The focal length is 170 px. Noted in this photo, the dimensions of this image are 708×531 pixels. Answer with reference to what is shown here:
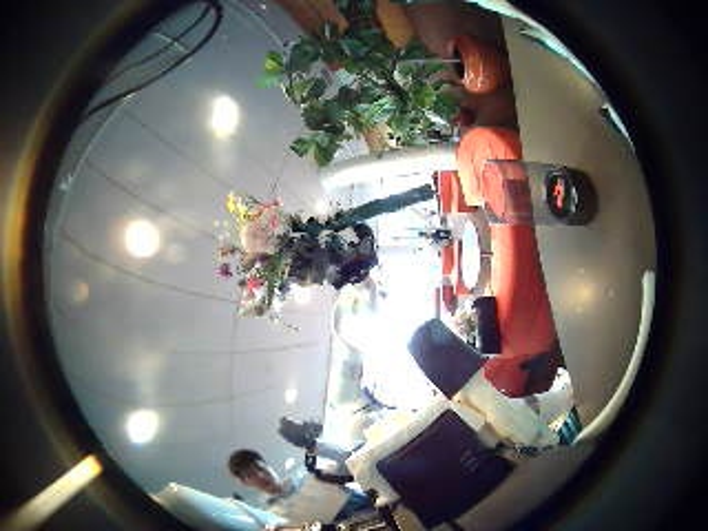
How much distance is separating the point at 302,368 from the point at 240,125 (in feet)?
11.36

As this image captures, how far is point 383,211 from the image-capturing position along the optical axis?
29.8 centimetres

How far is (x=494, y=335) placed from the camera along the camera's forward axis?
72.6 centimetres

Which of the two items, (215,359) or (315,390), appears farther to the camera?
(315,390)

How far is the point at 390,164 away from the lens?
2.64 meters

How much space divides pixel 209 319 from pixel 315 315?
1.71 m

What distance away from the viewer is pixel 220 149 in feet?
4.03

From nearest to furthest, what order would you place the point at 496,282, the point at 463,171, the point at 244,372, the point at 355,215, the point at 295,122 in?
1. the point at 355,215
2. the point at 496,282
3. the point at 244,372
4. the point at 463,171
5. the point at 295,122

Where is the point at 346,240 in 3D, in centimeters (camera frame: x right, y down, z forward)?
(-0.4, -4.1, 31.9)

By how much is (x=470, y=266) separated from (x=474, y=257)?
20.4 cm

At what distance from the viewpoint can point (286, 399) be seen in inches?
74.62

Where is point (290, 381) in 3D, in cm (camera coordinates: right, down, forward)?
(-85.0, 177.8, 204.4)

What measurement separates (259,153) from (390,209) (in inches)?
88.08

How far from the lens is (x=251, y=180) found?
1.65m

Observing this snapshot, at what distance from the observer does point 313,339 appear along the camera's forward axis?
102.56 inches

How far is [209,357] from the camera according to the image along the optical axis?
1.14 m

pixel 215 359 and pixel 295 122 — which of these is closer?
pixel 215 359

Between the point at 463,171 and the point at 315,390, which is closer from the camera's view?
the point at 463,171

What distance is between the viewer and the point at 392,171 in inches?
107.89

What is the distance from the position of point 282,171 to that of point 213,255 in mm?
1487

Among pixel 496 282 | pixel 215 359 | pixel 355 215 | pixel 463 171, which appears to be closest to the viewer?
pixel 355 215

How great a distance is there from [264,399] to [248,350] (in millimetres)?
763

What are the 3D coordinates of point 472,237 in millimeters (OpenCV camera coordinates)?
(1405, -265, 1611)
